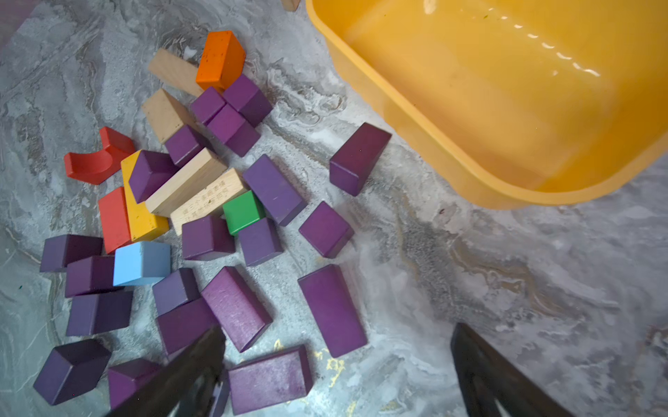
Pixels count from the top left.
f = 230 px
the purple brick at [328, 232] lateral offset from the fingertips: left 0.2 inches
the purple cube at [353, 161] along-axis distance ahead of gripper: 5.0 inches
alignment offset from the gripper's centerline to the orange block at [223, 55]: left 4.6 inches, up 4.2 inches
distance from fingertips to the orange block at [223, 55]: 10.6 inches
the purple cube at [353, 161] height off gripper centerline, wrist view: up 1.2 inches
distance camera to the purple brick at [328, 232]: 6.9 inches
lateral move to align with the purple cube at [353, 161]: right 0.6 inches
